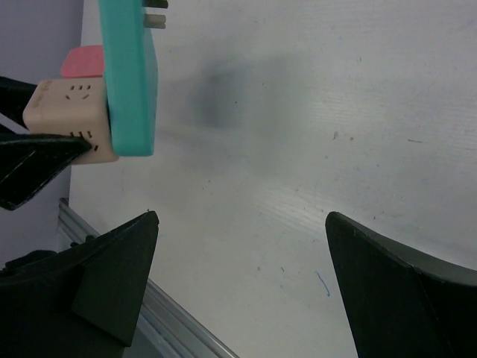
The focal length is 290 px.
Could you tell me how far to the left or right the cube @ (67,120) is from the fingers, in mm? No need to be exact. Use a full sentence.
Compared with the fingertips, the cube @ (67,120) sits off to the side by 131 millimetres left.
How far must I translate sideways so my jaws align with the teal block @ (127,81), in mm? No need to be exact. Use a full sentence.
The lateral offset of the teal block @ (127,81) from the gripper fingertips is 89 millimetres left.
how far do the fingers have to go forward to get to the cube @ (67,120)
(in mm) No need to be exact. Use a full sentence.
Depth-wise, along the approach, the cube @ (67,120) lies in front of the fingers by 93 millimetres.
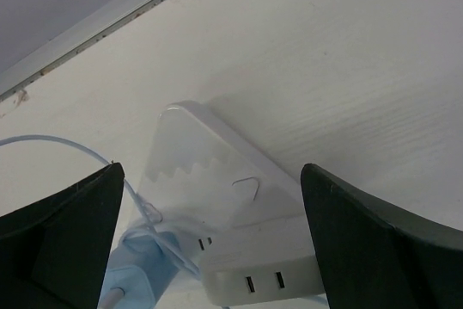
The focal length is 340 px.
Could you tell me how far to the left or right the light blue plug @ (132,280) is from the fingers, in mm? No need to be exact. Use a full sentence.
Compared with the fingertips, the light blue plug @ (132,280) sits off to the side by 40 millimetres left.
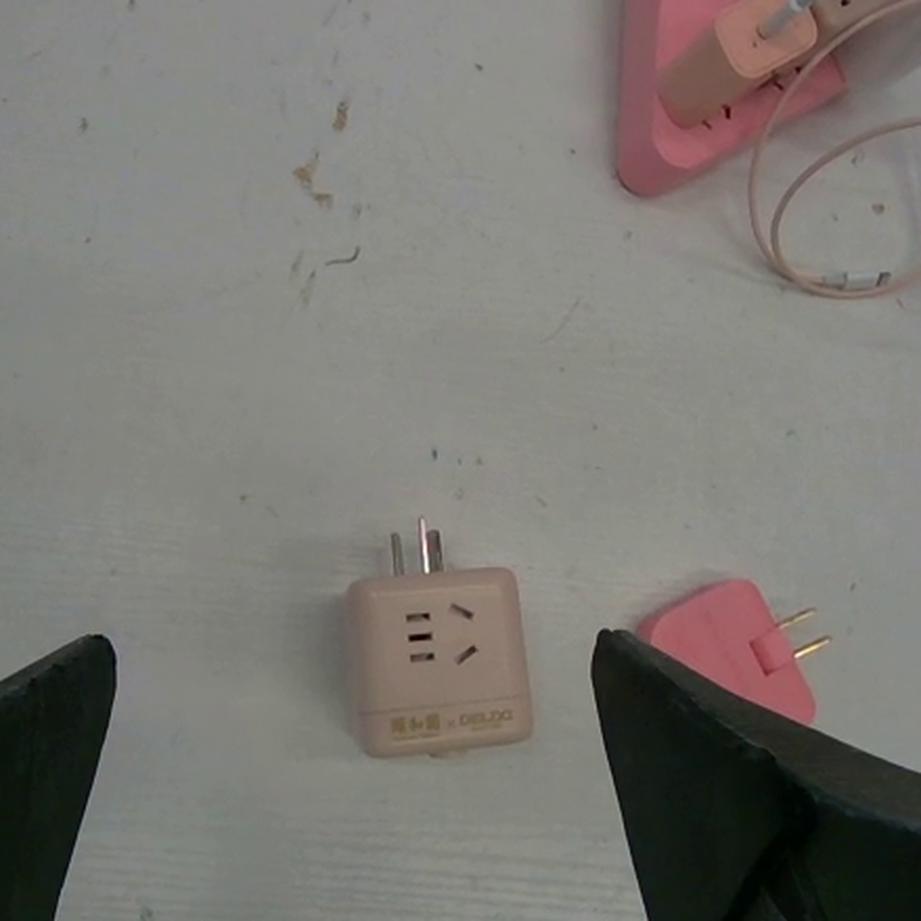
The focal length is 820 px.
Could you tell me how far to the left or right the pink triangular socket is from the fingers, in mm? No need to be exact. Use a full sentence.
Compared with the fingertips, the pink triangular socket sits off to the side by 139 millimetres right.
